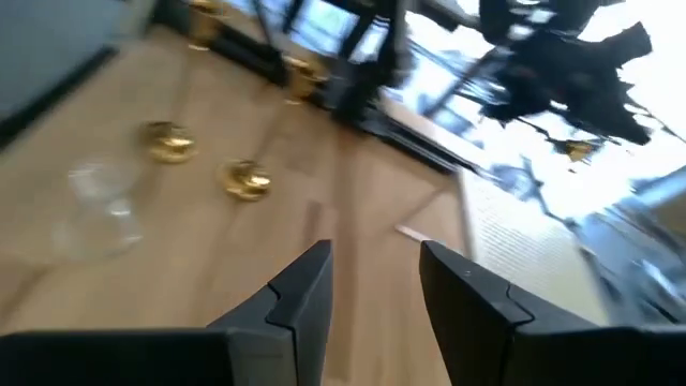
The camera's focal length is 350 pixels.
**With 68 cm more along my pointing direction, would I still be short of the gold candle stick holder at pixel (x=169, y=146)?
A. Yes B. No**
B

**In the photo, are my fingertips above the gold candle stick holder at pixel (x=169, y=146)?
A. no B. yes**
A

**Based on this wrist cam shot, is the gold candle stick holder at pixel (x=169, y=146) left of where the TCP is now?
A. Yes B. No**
A

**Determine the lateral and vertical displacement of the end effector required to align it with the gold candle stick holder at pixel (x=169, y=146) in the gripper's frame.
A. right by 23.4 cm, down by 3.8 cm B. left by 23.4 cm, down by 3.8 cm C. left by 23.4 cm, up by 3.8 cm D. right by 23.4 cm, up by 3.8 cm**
B

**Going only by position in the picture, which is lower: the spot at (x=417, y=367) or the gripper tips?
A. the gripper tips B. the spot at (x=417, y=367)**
B

